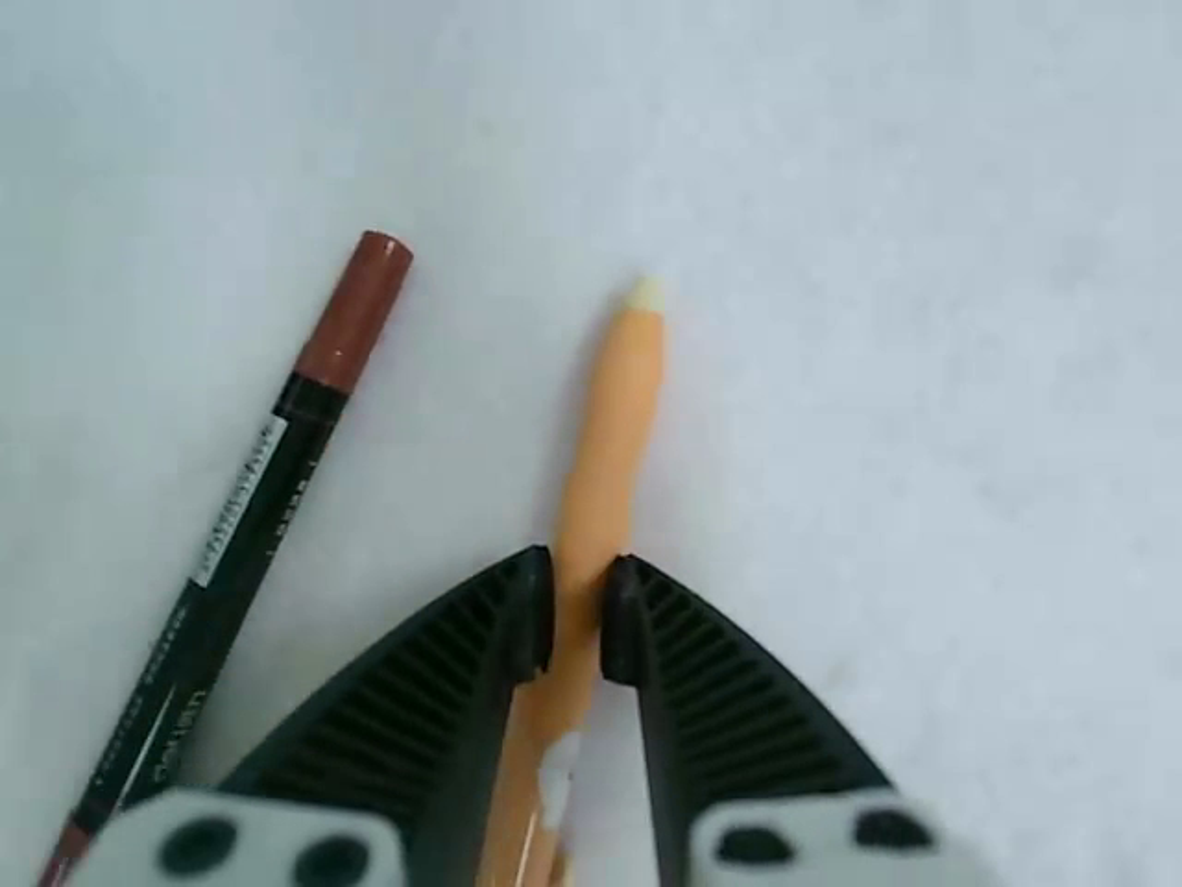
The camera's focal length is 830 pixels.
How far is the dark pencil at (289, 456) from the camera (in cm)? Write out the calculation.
Physical span ≈ 10.9 cm
Edges: (113, 812), (397, 241)
Span in the image = √((397 − 113)² + (812 − 241)²) = 638 px
Depth = focal length × physical span / span in the image = 830 × 10.9 / 638 = 14.2 cm
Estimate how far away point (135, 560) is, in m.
0.15
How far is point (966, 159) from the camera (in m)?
0.15
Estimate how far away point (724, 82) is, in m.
0.15
